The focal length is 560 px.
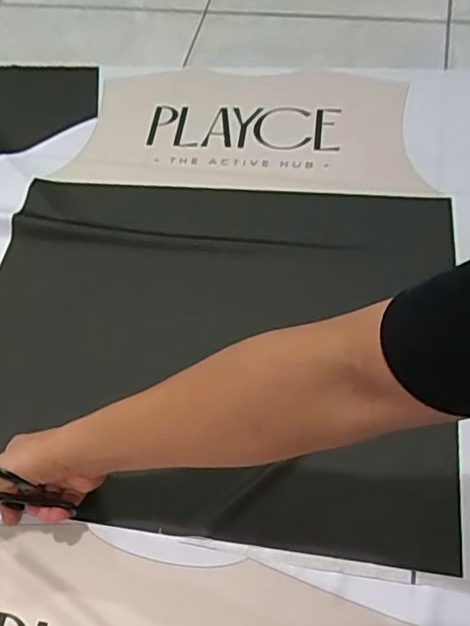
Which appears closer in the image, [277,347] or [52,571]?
[277,347]

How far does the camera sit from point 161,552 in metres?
0.49

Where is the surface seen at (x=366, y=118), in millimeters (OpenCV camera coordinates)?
(184, -266, 920)

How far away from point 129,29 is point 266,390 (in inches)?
34.94

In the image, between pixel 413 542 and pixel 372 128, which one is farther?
pixel 372 128

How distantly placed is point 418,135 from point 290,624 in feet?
2.46

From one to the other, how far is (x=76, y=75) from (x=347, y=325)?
2.707 ft

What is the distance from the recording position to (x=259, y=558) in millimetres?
491

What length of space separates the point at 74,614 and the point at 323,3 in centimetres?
101.4

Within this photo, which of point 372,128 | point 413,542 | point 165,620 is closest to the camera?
point 165,620

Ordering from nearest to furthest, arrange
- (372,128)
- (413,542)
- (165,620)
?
(165,620), (413,542), (372,128)

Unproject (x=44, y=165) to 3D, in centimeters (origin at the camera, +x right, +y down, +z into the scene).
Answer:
(-27.4, -19.8, 83.7)

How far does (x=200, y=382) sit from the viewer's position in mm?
398

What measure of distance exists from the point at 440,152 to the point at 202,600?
77.6cm

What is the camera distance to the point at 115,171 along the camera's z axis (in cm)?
82.6

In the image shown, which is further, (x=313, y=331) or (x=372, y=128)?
(x=372, y=128)

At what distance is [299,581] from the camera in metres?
0.48

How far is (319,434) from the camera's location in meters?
0.38

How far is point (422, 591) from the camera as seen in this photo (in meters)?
0.47

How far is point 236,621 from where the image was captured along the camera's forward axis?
1.504 ft

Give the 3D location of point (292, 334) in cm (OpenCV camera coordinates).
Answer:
(3.6, 1.8, 38.2)

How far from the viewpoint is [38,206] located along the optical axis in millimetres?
785

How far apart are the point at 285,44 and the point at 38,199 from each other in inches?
20.58
